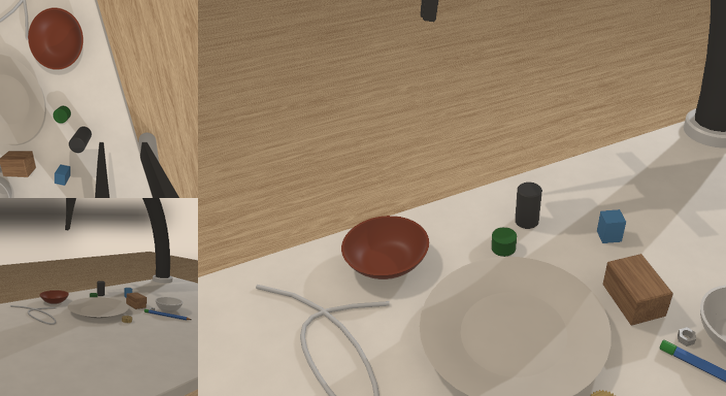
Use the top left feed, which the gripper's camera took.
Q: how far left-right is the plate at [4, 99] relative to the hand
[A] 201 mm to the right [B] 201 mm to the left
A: B
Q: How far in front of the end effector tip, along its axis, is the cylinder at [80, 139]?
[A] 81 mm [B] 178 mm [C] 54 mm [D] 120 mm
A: B
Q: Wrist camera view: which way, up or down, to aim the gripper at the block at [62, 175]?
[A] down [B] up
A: A
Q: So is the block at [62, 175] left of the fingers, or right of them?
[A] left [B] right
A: A
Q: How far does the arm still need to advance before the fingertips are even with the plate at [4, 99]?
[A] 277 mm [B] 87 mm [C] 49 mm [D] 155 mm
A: A
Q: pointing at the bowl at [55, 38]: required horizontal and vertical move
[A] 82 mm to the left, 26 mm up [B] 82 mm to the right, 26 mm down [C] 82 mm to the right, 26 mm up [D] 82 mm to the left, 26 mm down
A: A
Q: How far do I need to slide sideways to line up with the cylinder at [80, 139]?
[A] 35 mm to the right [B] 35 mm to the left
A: B
